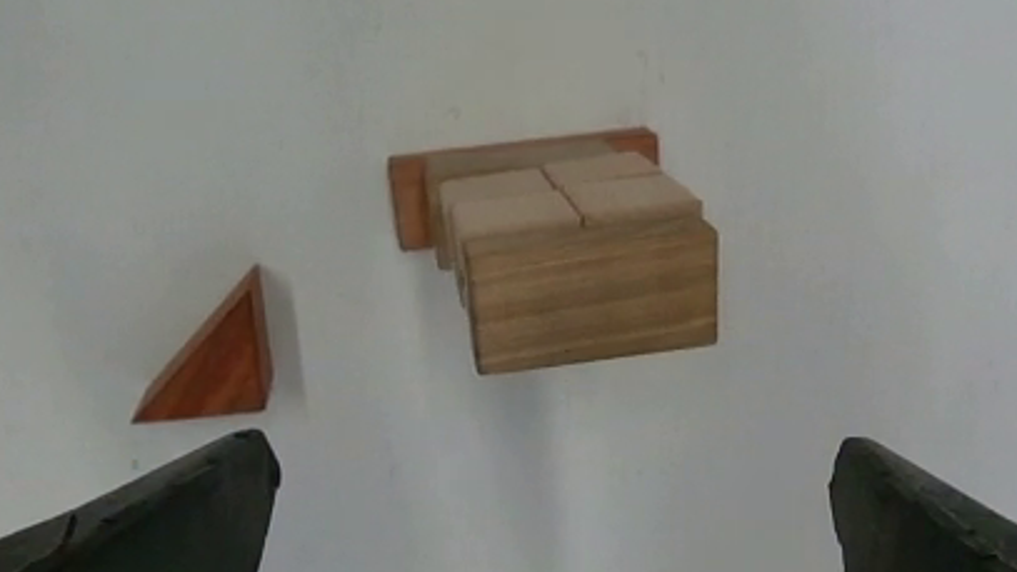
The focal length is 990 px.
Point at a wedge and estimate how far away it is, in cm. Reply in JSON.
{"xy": [216, 353], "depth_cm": 31.1}
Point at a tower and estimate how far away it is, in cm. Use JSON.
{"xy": [565, 253], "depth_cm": 22.7}
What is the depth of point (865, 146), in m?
0.360
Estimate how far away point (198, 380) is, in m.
0.312
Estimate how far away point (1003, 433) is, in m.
0.421
